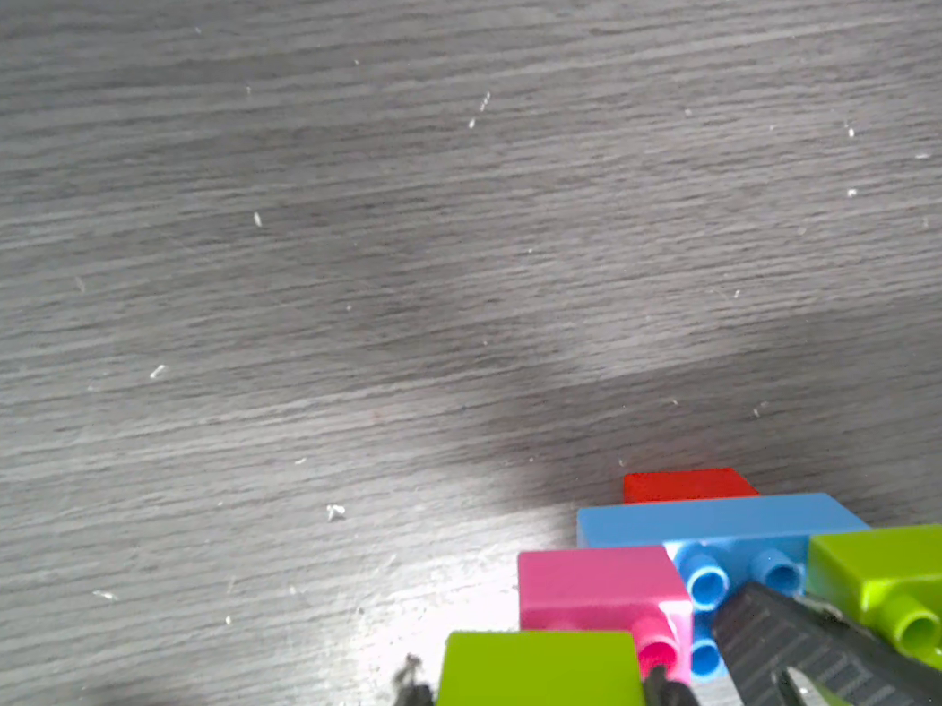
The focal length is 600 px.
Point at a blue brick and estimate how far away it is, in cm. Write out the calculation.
Position in the image: (735, 541)
Edges: (721, 500), (726, 595)
Apparent size = sqrt((726 - 721)^2 + (595 - 500)^2) = 95 px
Actual size: about 2.1 cm
Depth = focal length * actual size / apparent size = 600 * 2.1 / 95 = 13.3 cm
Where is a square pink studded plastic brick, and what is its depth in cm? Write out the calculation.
Position in the image: (609, 589)
Edges: (520, 615), (691, 615)
Apparent size = 691 - 520 = 171 px
Actual size: about 3.1 cm
Depth = focal length * actual size / apparent size = 600 * 3.1 / 171 = 10.9 cm
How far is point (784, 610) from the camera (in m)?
0.12
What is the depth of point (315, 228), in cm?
14.5
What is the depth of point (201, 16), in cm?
13.5
